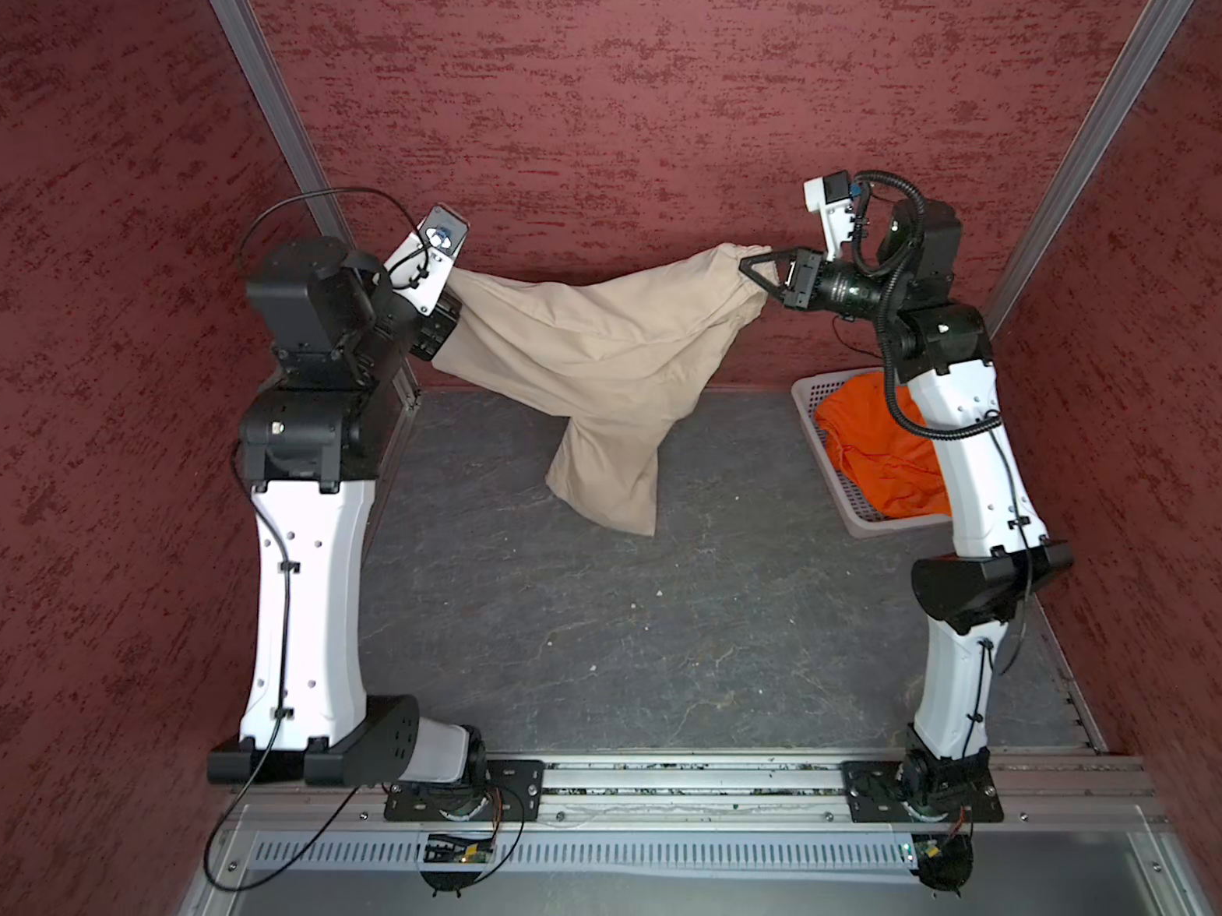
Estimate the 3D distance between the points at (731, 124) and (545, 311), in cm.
44.8
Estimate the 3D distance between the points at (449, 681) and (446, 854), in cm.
21.7
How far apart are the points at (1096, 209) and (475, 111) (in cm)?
95.6
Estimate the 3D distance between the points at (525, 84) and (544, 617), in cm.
80.1
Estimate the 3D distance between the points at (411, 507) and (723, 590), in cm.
58.7
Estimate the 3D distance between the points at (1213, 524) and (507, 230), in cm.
107.8
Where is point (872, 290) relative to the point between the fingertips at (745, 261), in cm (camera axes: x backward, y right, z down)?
8.4, 12.1, 5.9
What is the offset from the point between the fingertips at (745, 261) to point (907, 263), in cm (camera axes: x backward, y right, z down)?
13.9, 13.4, 4.7
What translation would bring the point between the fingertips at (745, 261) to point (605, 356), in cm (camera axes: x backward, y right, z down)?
-3.7, -17.3, 10.9
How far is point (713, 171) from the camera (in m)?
0.894
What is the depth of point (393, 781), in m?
0.443
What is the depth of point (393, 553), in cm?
98.9
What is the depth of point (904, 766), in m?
0.693
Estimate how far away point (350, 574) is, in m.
0.409
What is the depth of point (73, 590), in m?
0.544
